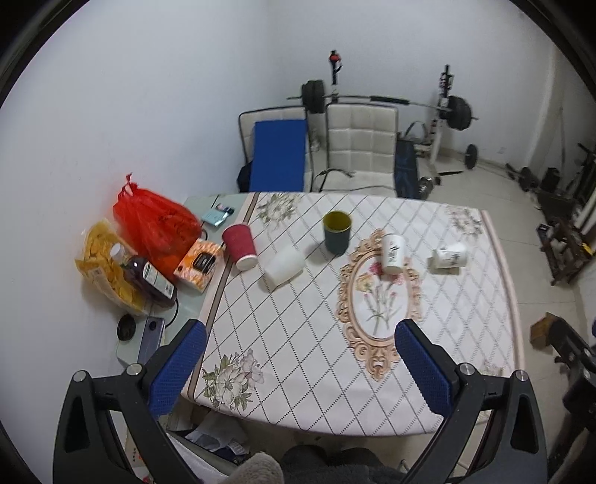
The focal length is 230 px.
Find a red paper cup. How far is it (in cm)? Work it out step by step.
Position in the image: (241, 246)
Endpoints: (233, 225), (248, 270)
Apparent size = √((248 - 233)² + (270 - 225)²) = 47 px
True size ≈ 12.9 cm
Depth = focal length × true size / apparent size = 230 × 12.9 / 47 = 63.1 cm
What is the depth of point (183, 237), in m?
0.61
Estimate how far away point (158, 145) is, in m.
0.64
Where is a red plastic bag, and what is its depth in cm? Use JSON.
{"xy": [157, 223], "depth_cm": 55.3}
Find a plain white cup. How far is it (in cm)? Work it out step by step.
Position in the image: (284, 264)
Endpoints: (269, 281), (299, 251)
Apparent size = √((299 - 269)² + (281 - 251)²) = 42 px
True size ≈ 10.2 cm
Depth = focal length × true size / apparent size = 230 × 10.2 / 42 = 55.9 cm
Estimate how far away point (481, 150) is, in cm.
183.5
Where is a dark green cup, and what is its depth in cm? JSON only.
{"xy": [336, 233], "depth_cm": 53.5}
